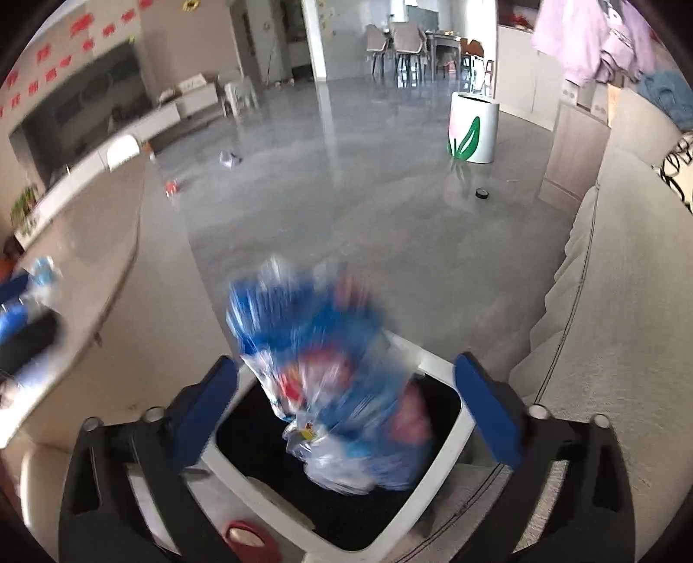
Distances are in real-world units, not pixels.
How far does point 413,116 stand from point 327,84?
1.930 meters

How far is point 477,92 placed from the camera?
224.9cm

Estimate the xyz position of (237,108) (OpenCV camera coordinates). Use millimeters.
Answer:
(-1122, -1823, 2116)

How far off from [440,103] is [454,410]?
2328mm

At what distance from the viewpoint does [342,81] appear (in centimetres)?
268.8

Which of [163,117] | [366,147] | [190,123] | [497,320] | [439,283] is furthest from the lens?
[190,123]

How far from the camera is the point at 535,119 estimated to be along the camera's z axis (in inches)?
55.02

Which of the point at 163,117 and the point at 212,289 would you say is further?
the point at 163,117

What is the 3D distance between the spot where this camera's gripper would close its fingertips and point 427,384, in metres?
0.134

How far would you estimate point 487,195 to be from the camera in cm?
81.8

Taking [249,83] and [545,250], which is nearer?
[545,250]

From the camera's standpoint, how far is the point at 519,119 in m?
1.503

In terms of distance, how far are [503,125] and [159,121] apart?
9.493ft

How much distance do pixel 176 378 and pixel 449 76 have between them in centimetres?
430.2

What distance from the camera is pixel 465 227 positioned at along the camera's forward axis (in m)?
0.726

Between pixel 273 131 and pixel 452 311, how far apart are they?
5.306 ft

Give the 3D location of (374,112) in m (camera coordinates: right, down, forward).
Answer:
(0.196, -1.205, 1.563)

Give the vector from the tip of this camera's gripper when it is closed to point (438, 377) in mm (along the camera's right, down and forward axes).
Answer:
(82, 48, 92)

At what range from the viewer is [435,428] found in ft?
0.676

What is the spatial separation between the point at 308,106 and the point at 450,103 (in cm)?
119.8

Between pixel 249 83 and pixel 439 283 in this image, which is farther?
pixel 249 83

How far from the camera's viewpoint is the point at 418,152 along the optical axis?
1076mm

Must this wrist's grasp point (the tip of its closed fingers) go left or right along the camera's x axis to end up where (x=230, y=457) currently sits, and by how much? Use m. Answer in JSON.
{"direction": "left", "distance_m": 0.110}

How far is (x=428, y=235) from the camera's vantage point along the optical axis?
2.369ft

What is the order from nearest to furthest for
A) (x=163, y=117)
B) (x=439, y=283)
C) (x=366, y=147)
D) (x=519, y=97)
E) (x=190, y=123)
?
1. (x=439, y=283)
2. (x=366, y=147)
3. (x=519, y=97)
4. (x=163, y=117)
5. (x=190, y=123)

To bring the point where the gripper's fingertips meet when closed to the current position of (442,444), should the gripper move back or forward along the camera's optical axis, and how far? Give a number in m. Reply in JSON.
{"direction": "forward", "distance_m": 0.062}

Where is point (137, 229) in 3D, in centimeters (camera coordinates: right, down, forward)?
(-22.0, -5.9, 21.1)
